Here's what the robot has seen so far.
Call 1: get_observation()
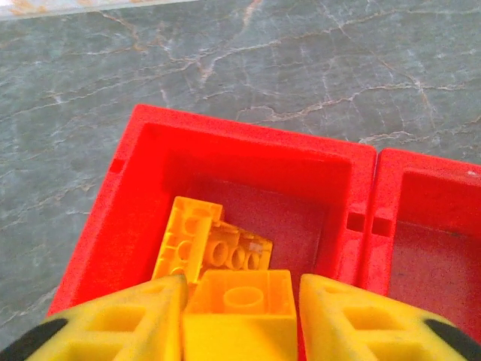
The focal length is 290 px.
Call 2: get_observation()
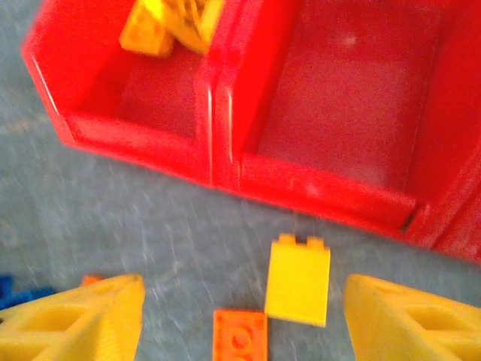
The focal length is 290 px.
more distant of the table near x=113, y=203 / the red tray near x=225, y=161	The table
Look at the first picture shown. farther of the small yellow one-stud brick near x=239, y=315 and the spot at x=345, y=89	The spot at x=345, y=89
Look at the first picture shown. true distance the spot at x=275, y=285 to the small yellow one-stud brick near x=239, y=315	22 millimetres
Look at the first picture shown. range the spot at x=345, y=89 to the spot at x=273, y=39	77 millimetres
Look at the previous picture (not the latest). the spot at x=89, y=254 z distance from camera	129 millimetres
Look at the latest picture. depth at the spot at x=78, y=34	187 millimetres
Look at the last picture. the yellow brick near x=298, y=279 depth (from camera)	156 millimetres
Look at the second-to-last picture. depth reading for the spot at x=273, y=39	250 millimetres
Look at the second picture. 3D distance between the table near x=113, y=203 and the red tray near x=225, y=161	112 millimetres
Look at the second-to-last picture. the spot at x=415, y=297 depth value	172 millimetres
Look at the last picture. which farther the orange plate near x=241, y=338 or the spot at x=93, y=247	The spot at x=93, y=247
